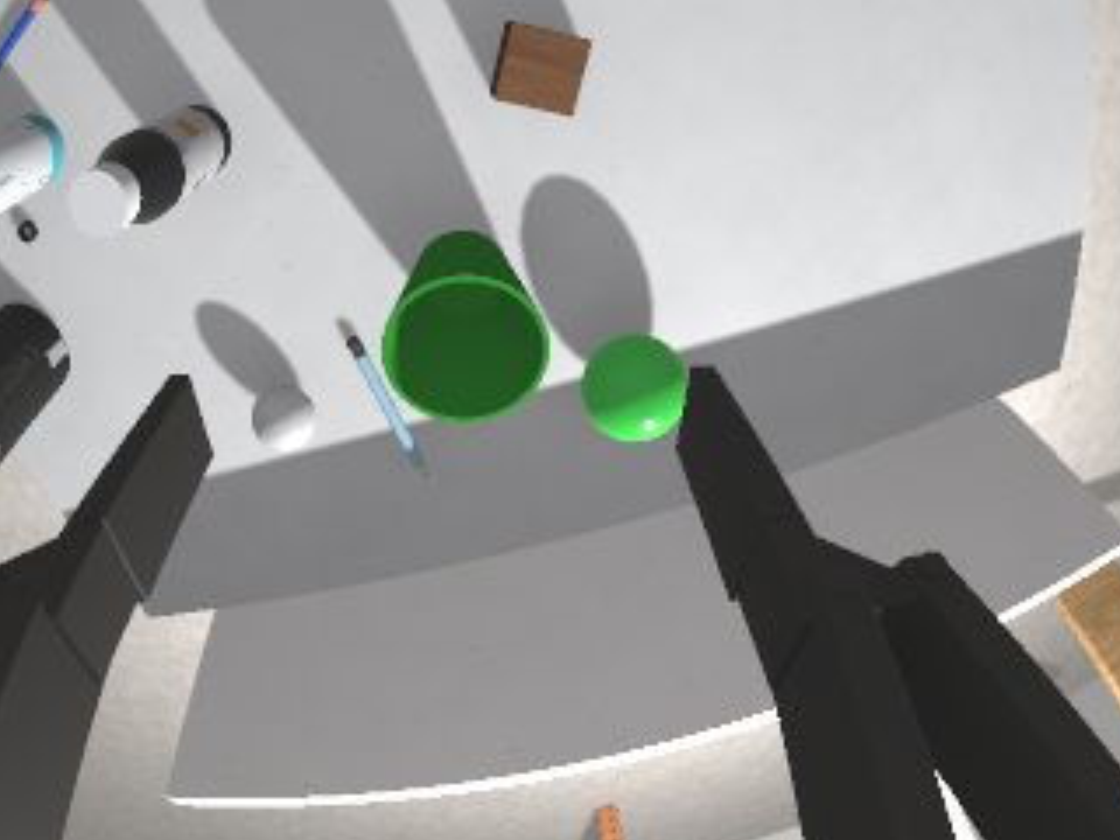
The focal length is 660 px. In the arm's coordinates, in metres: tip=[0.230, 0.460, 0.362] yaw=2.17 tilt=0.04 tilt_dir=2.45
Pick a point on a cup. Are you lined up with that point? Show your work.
Cup: at (463, 334)
Going straight down, the gripper lands at: (446, 138)
Gap right in the image ≈ 0.005 m
Gap up in the image ≈ -0.110 m
Image right, in the arm's axes = (cos(yaw), sin(yaw)) = (cos(2.17), sin(2.17)) = (-0.564, 0.826)
Image up, in the arm's axes = (-sin(yaw), cos(yaw)) = (-0.826, -0.564)
Move = gap right × image right + gap up × image up = 0.005 × (-0.564, 0.826) + (-0.110) × (-0.826, -0.564) = (0.088, 0.066) m
Goal = tip + move = (0.230, 0.460) + (0.088, 0.066) = (0.318, 0.526) m
Length of the move = √(0.088² + 0.066²) = 0.110 m
Lined up (within 0.02 m)? 0.110 ≥ 0.02, so no
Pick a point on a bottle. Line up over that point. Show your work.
Bottle: at (148, 169)
Going straight down, the gripper lands at: (446, 138)
Gap right in the image ≈ -0.129 m
Gap up in the image ≈ 0.018 m, ignoring height (the point only appears below the landing spot because of the viewpoint)
Image right, in the arm's axes = (cos(yaw), sin(yaw)) = (cos(2.17), sin(2.17)) = (-0.564, 0.826)
Image up, in the arm's axes = (-sin(yaw), cos(yaw)) = (-0.826, -0.564)
Move = gap right × image right + gap up × image up = -0.129 × (-0.564, 0.826) + 0.018 × (-0.826, -0.564) = (0.058, -0.117) m
Goal = tip + move = (0.230, 0.460) + (0.058, -0.117) = (0.288, 0.343) m
Length of the move = √(0.058² + (-0.117)²) = 0.131 m
Lined up already (within 0.02 m)? 0.131 ≥ 0.02, so no
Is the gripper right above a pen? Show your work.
Pen: at (386, 404)
Going straight down, the gripper lands at: (446, 138)
Gap right in the image ≈ -0.048 m
Gap up in the image ≈ -0.167 m
Image right, in the arm's axes = (cos(yaw), sin(yaw)) = (cos(2.17), sin(2.17)) = (-0.564, 0.826)
Image up, in the arm's axes = (-sin(yaw), cos(yaw)) = (-0.826, -0.564)
Move = gap right × image right + gap up × image up = -0.048 × (-0.564, 0.826) + (-0.167) × (-0.826, -0.564) = (0.165, 0.055) m
Goal = tip + move = (0.230, 0.460) + (0.165, 0.055) = (0.395, 0.515) m
Length of the move = √(0.165² + 0.055²) = 0.174 m
Lined up (within 0.02 m)? 0.174 ≥ 0.02, so no
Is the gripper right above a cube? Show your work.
Cube: at (540, 68)
Going straight down, the gripper lands at: (446, 138)
Gap right in the image ≈ 0.047 m
Gap up in the image ≈ 0.042 m
Image right, in the arm's axes = (cos(yaw), sin(yaw)) = (cos(2.17), sin(2.17)) = (-0.564, 0.826)
Image up, in the arm's axes = (-sin(yaw), cos(yaw)) = (-0.826, -0.564)
Move = gap right × image right + gap up × image up = 0.047 × (-0.564, 0.826) + 0.042 × (-0.826, -0.564) = (-0.061, 0.015) m
Goal = tip + move = (0.230, 0.460) + (-0.061, 0.015) = (0.169, 0.475) m
Length of the move = √((-0.061)² + 0.015²) = 0.063 m
Lined up (within 0.02 m)? 0.063 ≥ 0.02, so no
